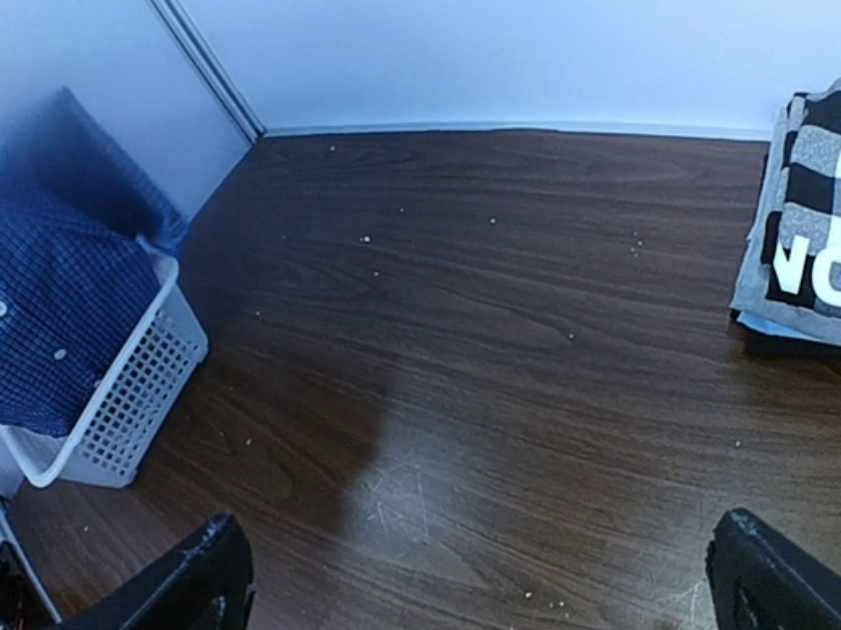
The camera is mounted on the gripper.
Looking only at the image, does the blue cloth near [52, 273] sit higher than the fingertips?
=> Yes.
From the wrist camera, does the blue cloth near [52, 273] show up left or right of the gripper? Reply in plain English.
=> From the hand's current position, the blue cloth near [52, 273] is to the left.
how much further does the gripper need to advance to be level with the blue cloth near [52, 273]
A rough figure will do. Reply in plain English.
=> The approach-axis offset between the TCP and the blue cloth near [52, 273] is 26 centimetres.
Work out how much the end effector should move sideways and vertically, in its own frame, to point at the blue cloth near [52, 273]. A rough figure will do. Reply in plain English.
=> The alignment correction needed for the blue cloth near [52, 273] in gripper coordinates is 35 centimetres to the left and 6 centimetres down.
